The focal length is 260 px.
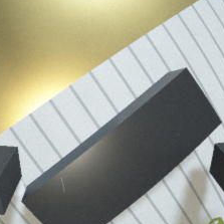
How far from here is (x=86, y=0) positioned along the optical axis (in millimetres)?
107

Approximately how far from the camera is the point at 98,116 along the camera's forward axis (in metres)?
0.110

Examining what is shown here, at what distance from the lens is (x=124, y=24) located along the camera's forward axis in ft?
0.365

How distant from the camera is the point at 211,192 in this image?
0.405 ft

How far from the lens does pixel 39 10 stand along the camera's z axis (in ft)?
0.339

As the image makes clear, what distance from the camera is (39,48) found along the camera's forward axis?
10.4 cm
